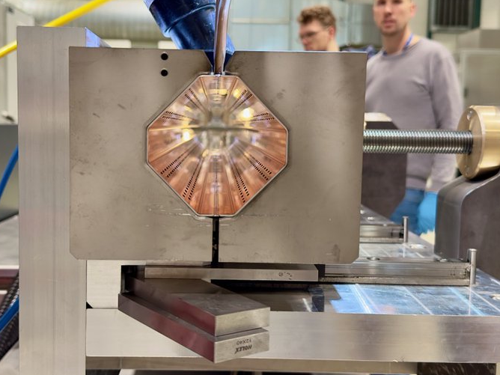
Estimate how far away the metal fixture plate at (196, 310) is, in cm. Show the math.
Edge pixels: (130, 276), (261, 328)
Actual size ≈ 11.4 cm
Size in the image = √((261 − 130)² + (328 − 276)²) = 141 px
Focal length ≈ 520 px
Distance = focal length × actual size ÷ size in the image = 520 × 11.4 ÷ 141 = 42.0 cm
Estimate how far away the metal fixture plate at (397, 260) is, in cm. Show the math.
Edge pixels: (324, 266), (475, 270)
Actual size ≈ 17.0 cm
Size in the image = √((475 − 324)² + (270 − 266)²) = 151 px
Distance = focal length × actual size ÷ size in the image = 520 × 17.0 ÷ 151 = 58.5 cm
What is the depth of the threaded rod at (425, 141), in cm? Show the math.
Edge pixels: (362, 141), (473, 141)
Actual size ≈ 15.1 cm
Size in the image = 473 − 362 = 111 px
Distance = focal length × actual size ÷ size in the image = 520 × 15.1 ÷ 111 = 70.7 cm
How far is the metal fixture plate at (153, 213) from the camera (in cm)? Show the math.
Edge pixels: (69, 154), (363, 154)
Actual size ≈ 25.7 cm
Size in the image = 363 − 69 = 294 px
Distance = focal length × actual size ÷ size in the image = 520 × 25.7 ÷ 294 = 45.5 cm
